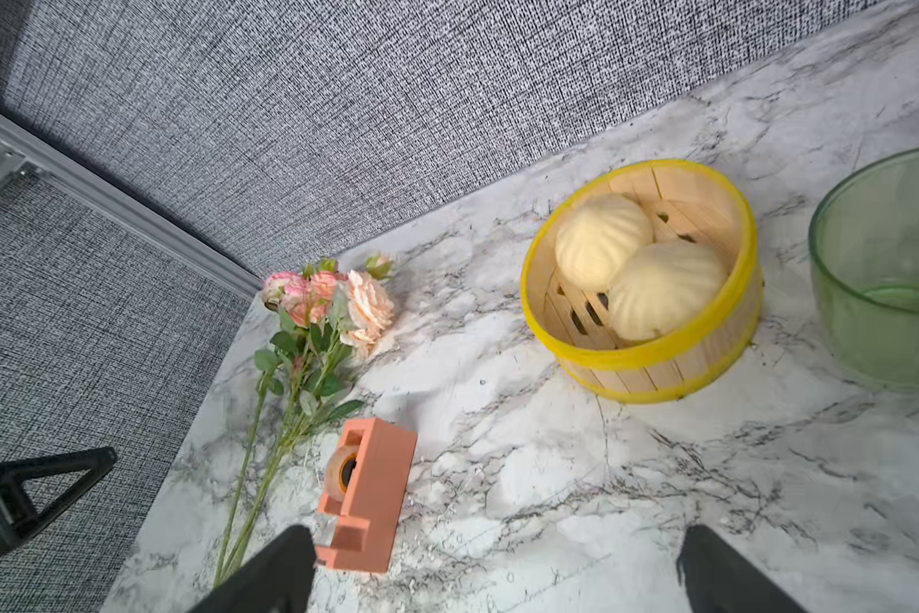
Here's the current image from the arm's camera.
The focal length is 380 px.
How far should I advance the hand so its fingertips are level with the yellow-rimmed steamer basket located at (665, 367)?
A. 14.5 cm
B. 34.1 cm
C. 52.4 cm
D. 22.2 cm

A. 14.5 cm

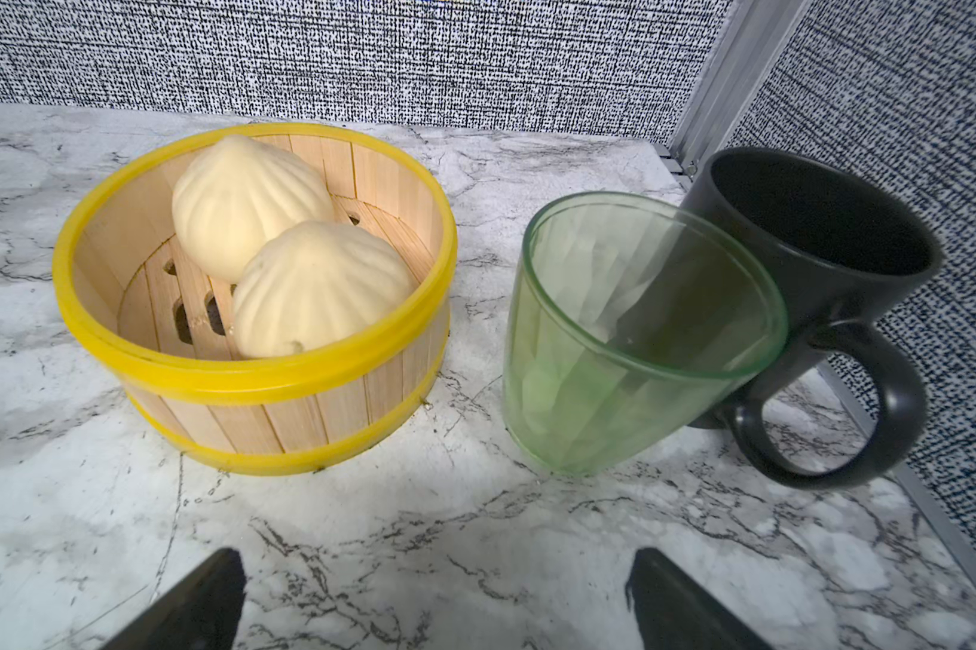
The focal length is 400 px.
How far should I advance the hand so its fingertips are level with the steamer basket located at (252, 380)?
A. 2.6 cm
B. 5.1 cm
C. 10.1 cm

B. 5.1 cm

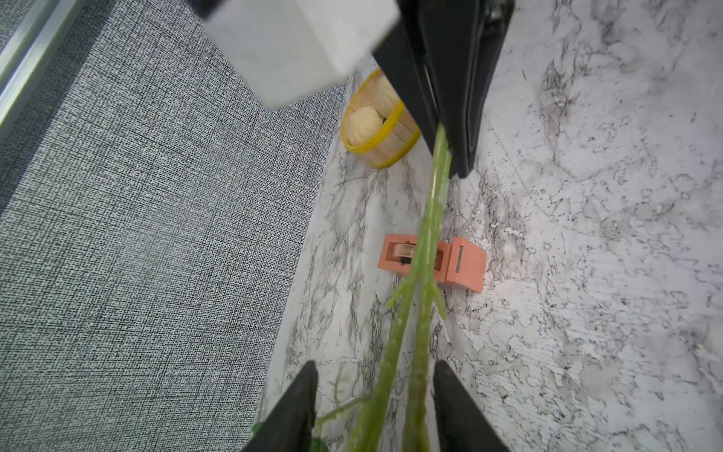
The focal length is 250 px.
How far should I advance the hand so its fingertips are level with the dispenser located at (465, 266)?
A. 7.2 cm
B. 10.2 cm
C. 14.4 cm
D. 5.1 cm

C. 14.4 cm

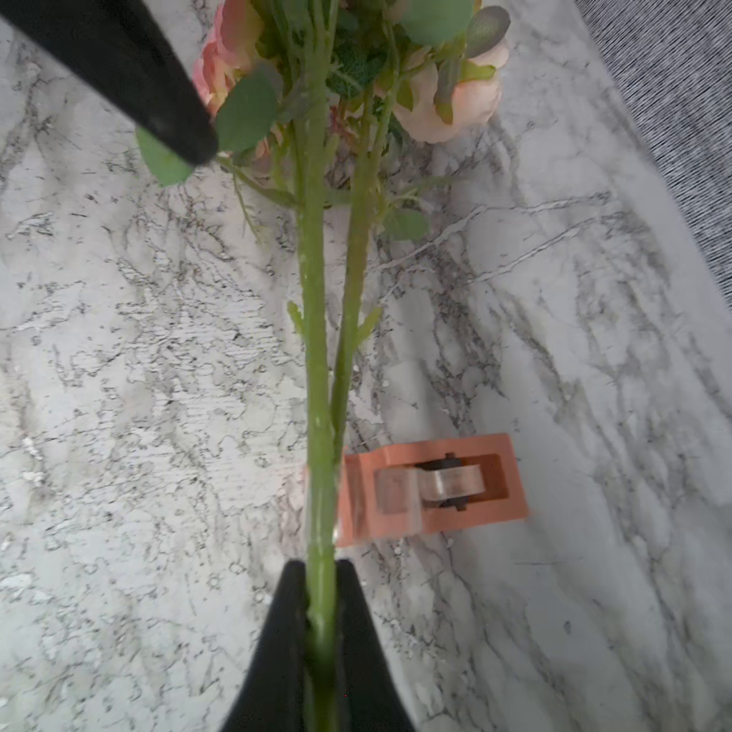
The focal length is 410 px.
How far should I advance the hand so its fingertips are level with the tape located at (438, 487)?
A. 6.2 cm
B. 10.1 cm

B. 10.1 cm

